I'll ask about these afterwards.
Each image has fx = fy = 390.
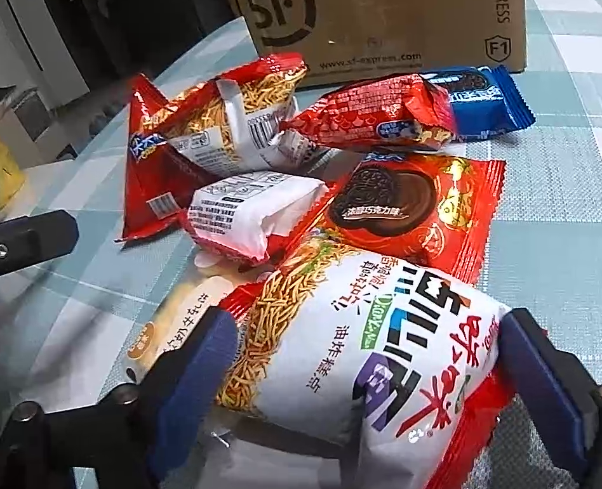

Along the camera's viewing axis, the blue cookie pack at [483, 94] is 7 inches out.
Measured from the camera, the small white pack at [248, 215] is 6 inches away.
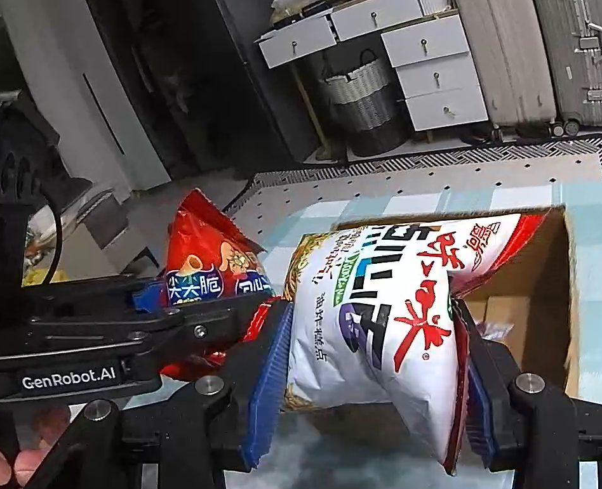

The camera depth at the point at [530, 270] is 11 inches.
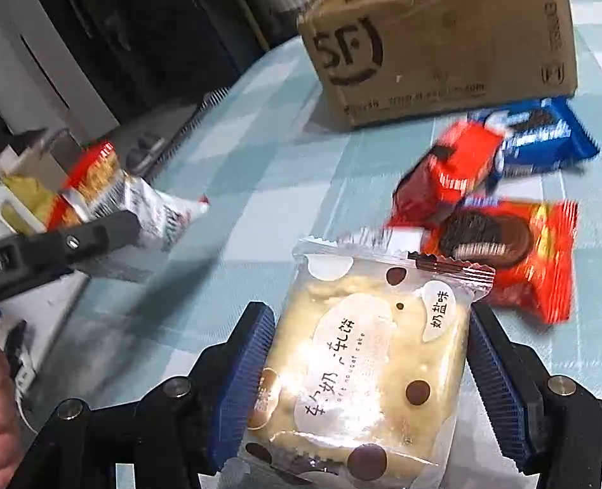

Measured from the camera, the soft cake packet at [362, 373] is 4 inches away.
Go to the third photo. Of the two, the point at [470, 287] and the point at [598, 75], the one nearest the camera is the point at [470, 287].
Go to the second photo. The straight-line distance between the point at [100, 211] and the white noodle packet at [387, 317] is 72 inches.
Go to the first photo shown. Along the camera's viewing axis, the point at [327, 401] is 4 inches out.
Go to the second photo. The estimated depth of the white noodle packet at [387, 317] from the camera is 4 inches.
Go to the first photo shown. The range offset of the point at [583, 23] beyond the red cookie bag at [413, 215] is 4 inches.
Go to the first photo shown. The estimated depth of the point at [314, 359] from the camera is 4 inches.
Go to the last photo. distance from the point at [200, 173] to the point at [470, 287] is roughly 14 inches
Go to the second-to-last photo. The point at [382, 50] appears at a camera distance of 74 inches.
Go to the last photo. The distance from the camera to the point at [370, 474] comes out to 3 inches.
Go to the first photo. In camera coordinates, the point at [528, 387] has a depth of 3 inches.
